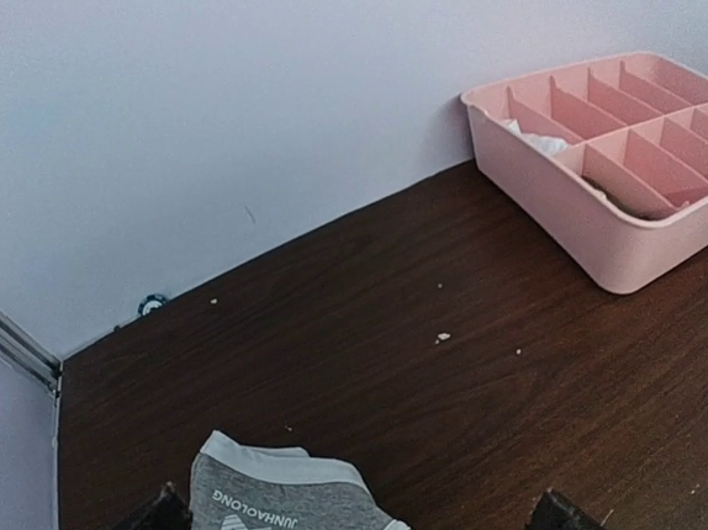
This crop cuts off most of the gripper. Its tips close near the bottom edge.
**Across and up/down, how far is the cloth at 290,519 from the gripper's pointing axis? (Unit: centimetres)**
Shift 4.0 centimetres to the left and 12.5 centimetres down.

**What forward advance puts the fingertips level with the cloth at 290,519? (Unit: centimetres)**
About 9.2 centimetres along the axis.

